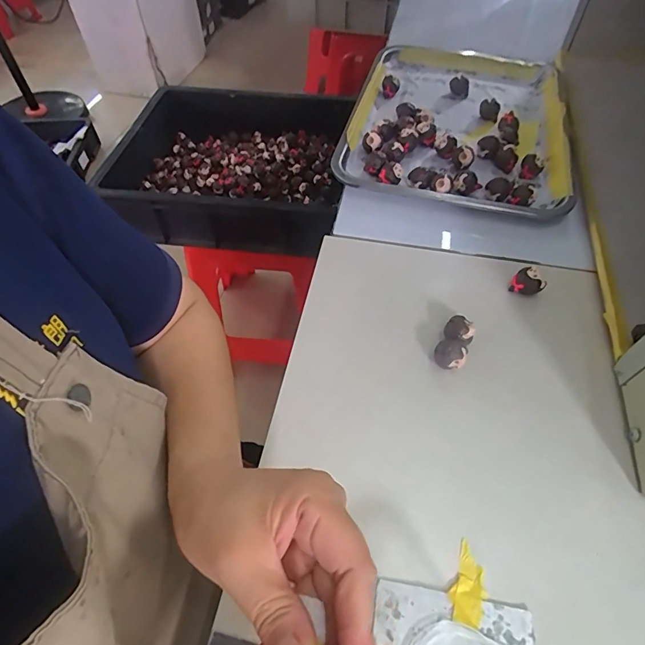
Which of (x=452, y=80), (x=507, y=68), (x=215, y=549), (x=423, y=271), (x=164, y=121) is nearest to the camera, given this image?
(x=215, y=549)

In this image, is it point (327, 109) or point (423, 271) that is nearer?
point (423, 271)

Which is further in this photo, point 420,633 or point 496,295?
point 496,295

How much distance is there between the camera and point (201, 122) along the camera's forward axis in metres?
1.042

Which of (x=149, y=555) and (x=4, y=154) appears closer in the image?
(x=4, y=154)

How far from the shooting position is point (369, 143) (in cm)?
52.0

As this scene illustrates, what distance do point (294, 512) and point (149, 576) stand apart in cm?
10.8

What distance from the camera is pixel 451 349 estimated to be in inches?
13.28

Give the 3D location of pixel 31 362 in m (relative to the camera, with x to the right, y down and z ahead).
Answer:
(-0.131, 0.018, 0.195)

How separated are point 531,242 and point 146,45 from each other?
222.4 centimetres

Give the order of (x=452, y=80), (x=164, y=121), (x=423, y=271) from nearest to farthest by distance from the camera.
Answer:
(x=423, y=271) → (x=452, y=80) → (x=164, y=121)

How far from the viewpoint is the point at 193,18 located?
2301 millimetres

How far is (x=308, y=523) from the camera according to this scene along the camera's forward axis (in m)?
0.186

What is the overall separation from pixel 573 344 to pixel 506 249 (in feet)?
0.415

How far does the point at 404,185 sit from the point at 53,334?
1.267 feet

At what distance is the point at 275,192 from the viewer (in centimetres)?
86.9

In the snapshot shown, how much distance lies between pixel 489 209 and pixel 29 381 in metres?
0.426

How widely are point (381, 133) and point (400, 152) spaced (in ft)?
0.155

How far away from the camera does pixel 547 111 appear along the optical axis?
0.606m

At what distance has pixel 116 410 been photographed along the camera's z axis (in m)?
0.234

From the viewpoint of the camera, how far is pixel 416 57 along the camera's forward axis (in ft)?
2.211

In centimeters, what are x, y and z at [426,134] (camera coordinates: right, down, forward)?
(12.6, -22.6, 52.2)

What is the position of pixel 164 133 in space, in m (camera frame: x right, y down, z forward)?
(-0.390, -0.466, 1.066)
